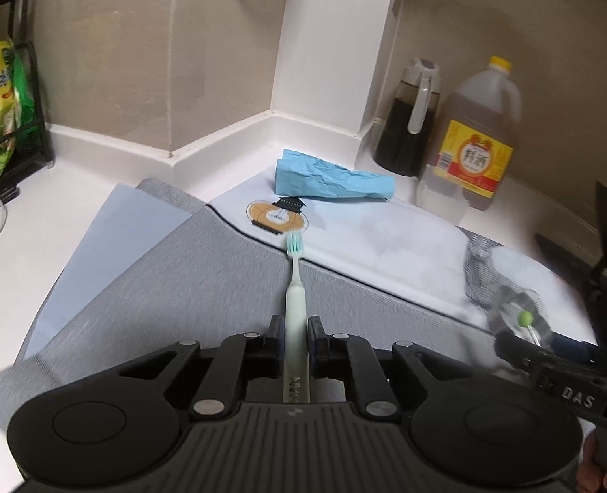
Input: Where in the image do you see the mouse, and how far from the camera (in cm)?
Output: mouse not visible
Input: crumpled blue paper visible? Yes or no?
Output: yes
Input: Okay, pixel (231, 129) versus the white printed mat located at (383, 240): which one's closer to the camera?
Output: the white printed mat located at (383, 240)
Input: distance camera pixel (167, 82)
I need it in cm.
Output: approximately 22.5 cm
